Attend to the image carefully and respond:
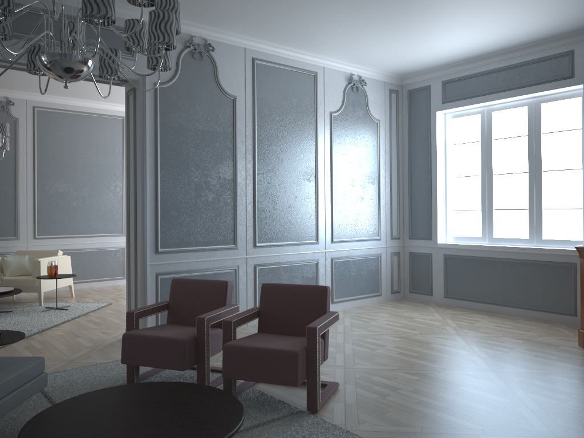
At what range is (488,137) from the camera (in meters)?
5.61

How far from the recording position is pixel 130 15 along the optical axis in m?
4.11

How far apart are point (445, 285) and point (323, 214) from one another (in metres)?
1.69

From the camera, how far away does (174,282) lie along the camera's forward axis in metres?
3.51

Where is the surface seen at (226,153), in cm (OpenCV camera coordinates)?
(-61, -52, 469)

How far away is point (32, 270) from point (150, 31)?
15.7 ft

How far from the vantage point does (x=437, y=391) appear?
3029 mm

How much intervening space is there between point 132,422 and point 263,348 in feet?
2.73

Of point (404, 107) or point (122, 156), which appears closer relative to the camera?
point (404, 107)

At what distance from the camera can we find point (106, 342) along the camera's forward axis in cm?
425

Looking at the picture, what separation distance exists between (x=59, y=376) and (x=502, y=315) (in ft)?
13.7

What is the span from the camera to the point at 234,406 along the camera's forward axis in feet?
7.19

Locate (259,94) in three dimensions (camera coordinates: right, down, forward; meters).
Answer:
(-0.32, -1.13, 4.93)

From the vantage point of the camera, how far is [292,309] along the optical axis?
314 centimetres

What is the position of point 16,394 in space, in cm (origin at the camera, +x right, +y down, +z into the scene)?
(-123, 82, 226)

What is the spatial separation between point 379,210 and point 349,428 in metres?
3.75

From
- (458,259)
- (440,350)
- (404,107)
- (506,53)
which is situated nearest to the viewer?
(440,350)

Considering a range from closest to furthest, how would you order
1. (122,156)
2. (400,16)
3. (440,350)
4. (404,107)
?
(440,350) → (400,16) → (404,107) → (122,156)

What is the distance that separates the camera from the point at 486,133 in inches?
222

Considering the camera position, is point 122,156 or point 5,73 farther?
point 122,156

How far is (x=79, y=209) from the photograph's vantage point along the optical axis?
7.36 m

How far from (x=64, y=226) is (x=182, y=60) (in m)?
3.94
